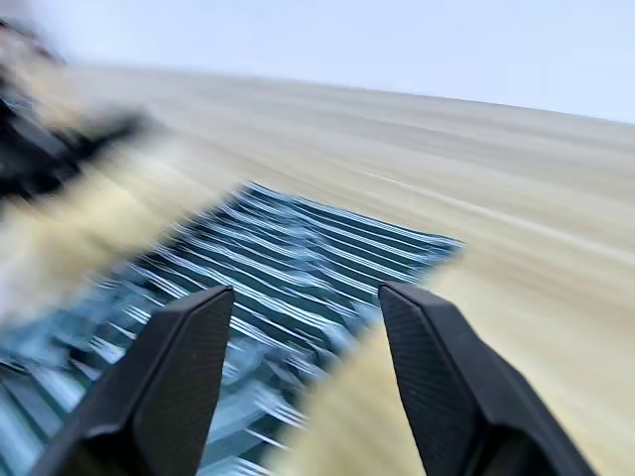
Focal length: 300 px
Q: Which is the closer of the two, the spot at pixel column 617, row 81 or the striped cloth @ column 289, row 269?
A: The striped cloth @ column 289, row 269
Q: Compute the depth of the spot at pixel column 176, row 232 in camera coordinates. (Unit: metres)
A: 0.340 metres
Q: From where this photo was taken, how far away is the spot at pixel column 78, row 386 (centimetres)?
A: 20.9 centimetres
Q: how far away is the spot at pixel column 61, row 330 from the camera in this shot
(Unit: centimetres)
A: 24.5 centimetres
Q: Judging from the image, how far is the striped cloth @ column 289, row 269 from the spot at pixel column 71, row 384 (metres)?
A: 0.178 metres
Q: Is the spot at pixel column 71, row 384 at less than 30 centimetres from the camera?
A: Yes
